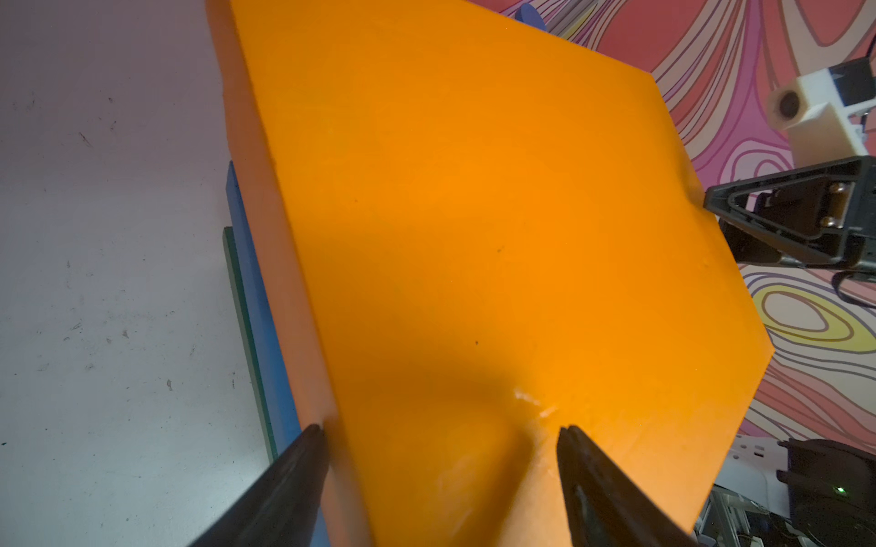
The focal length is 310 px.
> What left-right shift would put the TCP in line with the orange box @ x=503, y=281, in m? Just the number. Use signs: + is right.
0.023
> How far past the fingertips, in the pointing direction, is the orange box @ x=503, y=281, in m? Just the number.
0.034
